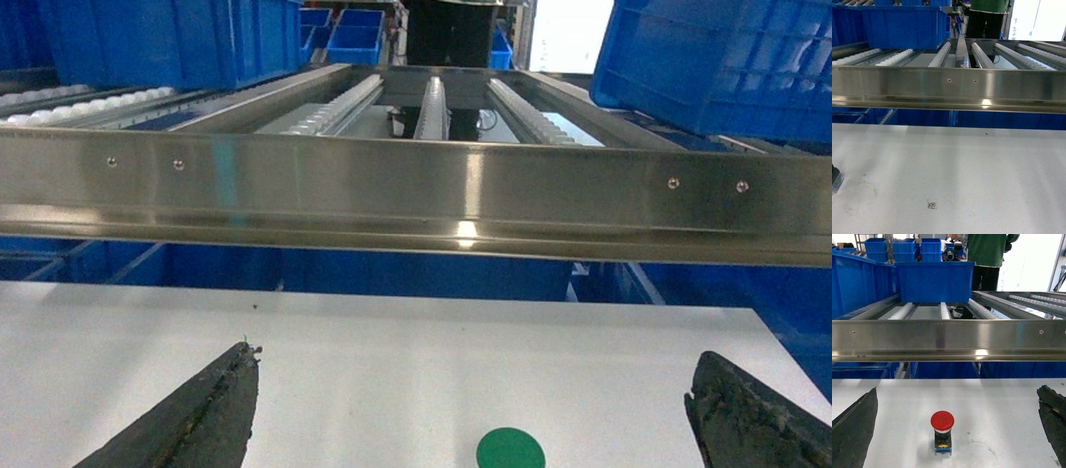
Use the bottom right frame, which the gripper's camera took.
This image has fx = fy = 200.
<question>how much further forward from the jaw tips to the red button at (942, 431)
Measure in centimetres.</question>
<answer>The forward distance from the fingertips along the approach axis to the red button at (942, 431) is 13.0 centimetres.</answer>
